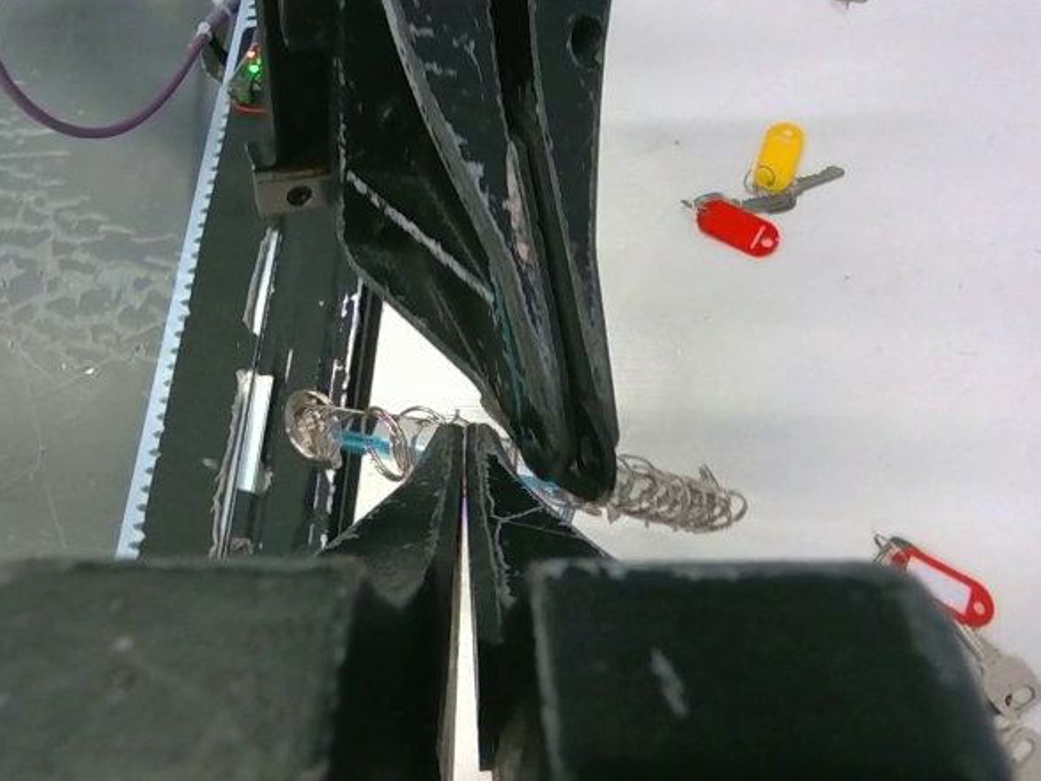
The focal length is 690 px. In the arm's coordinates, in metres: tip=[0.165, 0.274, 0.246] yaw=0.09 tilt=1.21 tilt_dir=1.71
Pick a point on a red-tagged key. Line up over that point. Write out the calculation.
Red-tagged key: at (724, 222)
Going straight down, the gripper lands at: (528, 526)
Offset right in the image ~ 0.120 m
Offset up in the image ~ 0.169 m
Image right, in the arm's axes = (cos(yaw), sin(yaw)) = (cos(0.09), sin(0.09)) = (0.996, 0.090)
Image up, in the arm's axes = (-sin(yaw), cos(yaw)) = (-0.090, 0.996)
Move = offset right * image right + offset up * image up = 0.120 * (0.996, 0.090) + 0.169 * (-0.090, 0.996) = (0.104, 0.179) m
Goal = tip + move = (0.165, 0.274) + (0.104, 0.179) = (0.269, 0.453) m
Distance to move = sqrt(0.104**2 + 0.179**2) = 0.207 m
Already lined up (within 0.02 m)? 0.207 >= 0.02, so no
